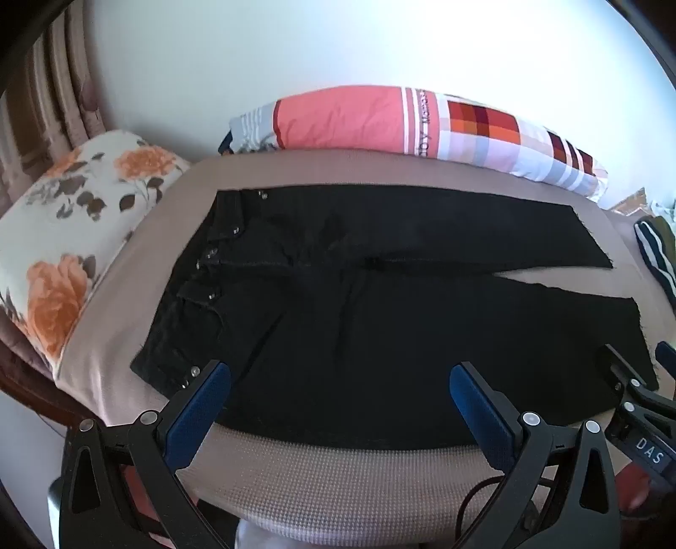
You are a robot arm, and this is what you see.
**Question:** How far is it from the surface at x=369, y=246 over to the surface at x=124, y=349? Measure in centimeters. Leave out the unit.
**Answer:** 35.8

**Question:** What's farther from the viewpoint: the surface at x=271, y=490 or the surface at x=124, y=349?
**Answer:** surface at x=124, y=349

**Question:** For this image, is the camera closer to the surface at x=439, y=486 or not, when compared with the surface at x=513, y=163? Yes or no?
**Answer:** yes

**Question:** camera distance: the surface at x=537, y=232 less than the surface at x=447, y=348? Yes or no?
**Answer:** no

**Question:** How far does the surface at x=369, y=246 lie from the point of view of this shot? Measure in centimeters. Leave out the unit.
**Answer:** 32.3

**Question:** Give me the direct distance from the surface at x=447, y=348 to the surface at x=513, y=163. Measure in centimeters. Leave out the unit.
**Answer:** 47.7

**Question:** Length of the straight line joining the surface at x=537, y=232 and the surface at x=271, y=490? Measure in centimeters. Leave out the unit.
**Answer:** 51.9

